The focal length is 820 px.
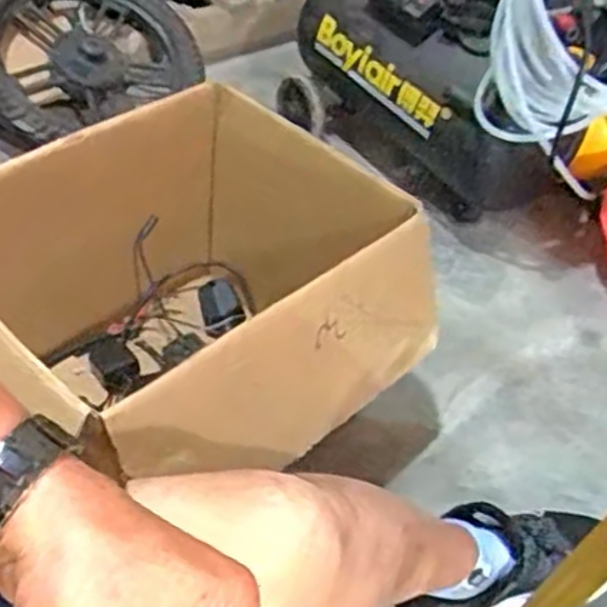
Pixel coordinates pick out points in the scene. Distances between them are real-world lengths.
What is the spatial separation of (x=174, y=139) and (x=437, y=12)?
42.7 centimetres

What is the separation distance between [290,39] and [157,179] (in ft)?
1.595

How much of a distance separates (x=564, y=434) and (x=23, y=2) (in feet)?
3.440

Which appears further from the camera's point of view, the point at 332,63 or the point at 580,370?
the point at 332,63

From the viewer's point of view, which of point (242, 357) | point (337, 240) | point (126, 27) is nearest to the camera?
point (242, 357)

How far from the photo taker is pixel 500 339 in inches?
44.04

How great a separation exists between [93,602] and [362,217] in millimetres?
641

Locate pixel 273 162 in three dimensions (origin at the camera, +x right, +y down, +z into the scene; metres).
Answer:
(-0.035, -0.160, 0.937)

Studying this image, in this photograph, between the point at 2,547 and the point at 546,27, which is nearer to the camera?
the point at 2,547

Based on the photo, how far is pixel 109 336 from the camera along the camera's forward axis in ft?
3.392

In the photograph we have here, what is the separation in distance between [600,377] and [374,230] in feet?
1.445

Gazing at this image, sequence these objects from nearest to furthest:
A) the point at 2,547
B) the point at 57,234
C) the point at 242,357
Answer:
the point at 2,547, the point at 242,357, the point at 57,234

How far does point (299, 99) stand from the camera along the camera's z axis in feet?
4.708

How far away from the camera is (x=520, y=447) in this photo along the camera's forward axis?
997mm

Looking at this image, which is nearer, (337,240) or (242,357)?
(242,357)

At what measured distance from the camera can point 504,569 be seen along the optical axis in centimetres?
75.6

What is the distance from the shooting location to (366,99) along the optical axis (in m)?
1.292

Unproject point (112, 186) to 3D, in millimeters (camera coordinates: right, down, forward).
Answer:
(-267, -163, 1136)

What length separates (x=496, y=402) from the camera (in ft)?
3.409

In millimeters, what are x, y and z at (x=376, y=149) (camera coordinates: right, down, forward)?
(115, -246, 1337)

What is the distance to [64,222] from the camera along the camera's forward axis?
3.943 feet

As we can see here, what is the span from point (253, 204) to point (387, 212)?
0.211m

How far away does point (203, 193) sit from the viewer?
41.01 inches
